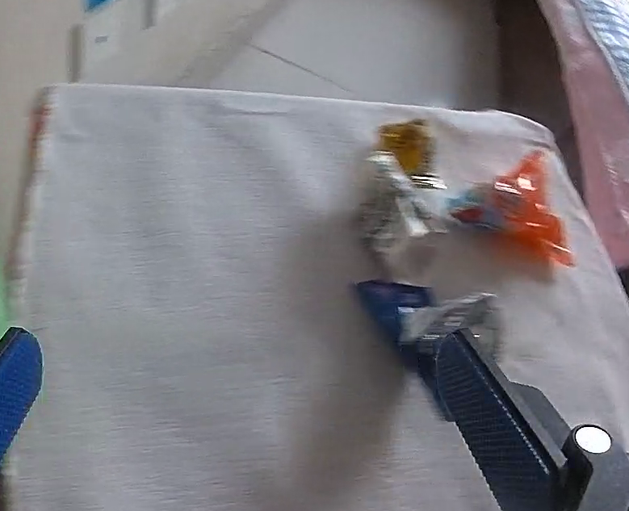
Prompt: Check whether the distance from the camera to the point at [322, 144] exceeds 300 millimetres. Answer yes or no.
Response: yes

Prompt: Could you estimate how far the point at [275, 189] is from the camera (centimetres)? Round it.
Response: 37

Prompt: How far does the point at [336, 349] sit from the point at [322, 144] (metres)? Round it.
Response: 0.18

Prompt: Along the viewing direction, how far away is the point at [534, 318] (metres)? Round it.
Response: 0.39

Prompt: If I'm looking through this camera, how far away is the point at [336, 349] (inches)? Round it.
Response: 13

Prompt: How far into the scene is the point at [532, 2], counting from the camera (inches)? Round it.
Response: 55

